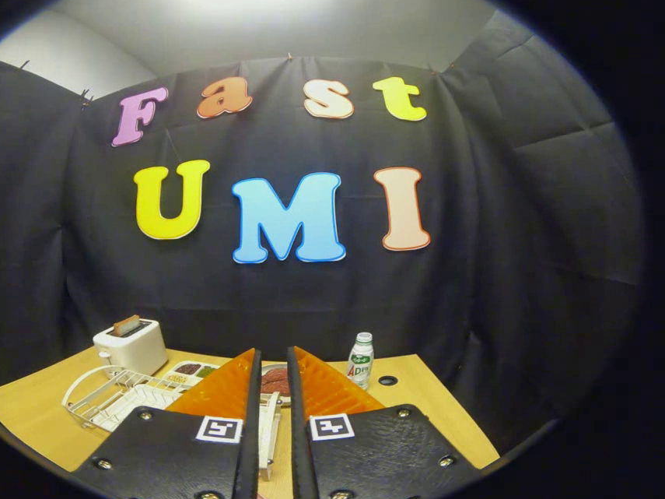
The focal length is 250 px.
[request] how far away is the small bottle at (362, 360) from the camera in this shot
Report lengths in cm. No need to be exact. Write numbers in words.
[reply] Fifty-two centimetres
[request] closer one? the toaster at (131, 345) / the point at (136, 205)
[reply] The toaster at (131, 345)
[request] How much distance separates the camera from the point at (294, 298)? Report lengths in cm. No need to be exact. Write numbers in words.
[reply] Seventy-four centimetres
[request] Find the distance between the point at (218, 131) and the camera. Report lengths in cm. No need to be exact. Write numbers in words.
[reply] Seventy-three centimetres
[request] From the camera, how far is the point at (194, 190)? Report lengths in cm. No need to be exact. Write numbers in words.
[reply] Seventy-two centimetres
